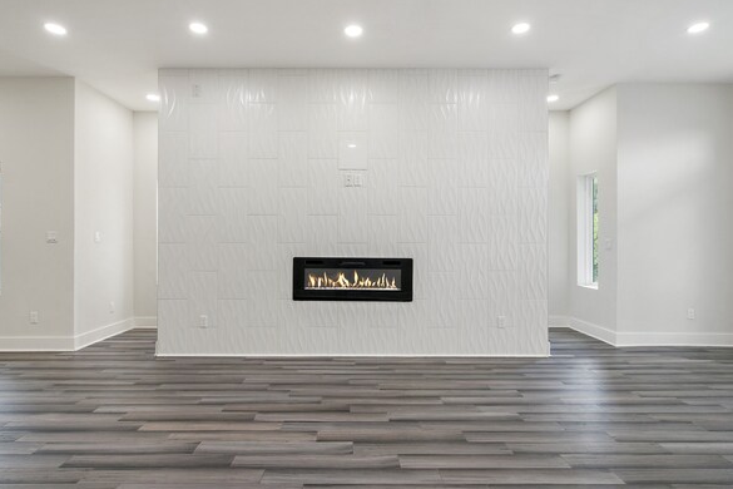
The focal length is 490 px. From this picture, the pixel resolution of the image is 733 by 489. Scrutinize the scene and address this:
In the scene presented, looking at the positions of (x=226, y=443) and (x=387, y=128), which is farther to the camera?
(x=387, y=128)

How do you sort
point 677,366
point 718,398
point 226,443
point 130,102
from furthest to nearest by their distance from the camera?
point 130,102, point 677,366, point 718,398, point 226,443

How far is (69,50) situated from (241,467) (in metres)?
4.25

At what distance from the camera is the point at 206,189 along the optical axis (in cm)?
509

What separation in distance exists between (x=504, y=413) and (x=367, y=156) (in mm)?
2845

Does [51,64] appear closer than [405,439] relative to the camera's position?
No

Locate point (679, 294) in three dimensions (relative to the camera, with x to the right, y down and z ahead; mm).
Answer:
(3625, 571, 5806)

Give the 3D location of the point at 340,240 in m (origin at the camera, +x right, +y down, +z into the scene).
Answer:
(-0.27, -0.05, 5.12)

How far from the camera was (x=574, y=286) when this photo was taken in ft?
22.6

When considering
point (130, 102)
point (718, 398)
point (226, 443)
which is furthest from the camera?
point (130, 102)

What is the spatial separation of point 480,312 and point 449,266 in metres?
0.58

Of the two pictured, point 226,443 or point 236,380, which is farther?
point 236,380

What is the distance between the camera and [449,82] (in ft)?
16.9

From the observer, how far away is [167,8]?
378cm

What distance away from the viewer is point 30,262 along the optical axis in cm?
536

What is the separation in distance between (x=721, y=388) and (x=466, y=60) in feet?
12.0

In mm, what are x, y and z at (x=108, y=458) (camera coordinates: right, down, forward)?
(-1377, 1138, 2621)

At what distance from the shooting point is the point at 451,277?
16.9 ft

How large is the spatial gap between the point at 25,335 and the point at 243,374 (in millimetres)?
2839

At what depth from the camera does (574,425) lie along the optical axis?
3.18 metres

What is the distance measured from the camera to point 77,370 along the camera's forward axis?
4490mm

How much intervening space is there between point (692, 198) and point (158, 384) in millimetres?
6006

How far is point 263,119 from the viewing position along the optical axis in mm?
5105
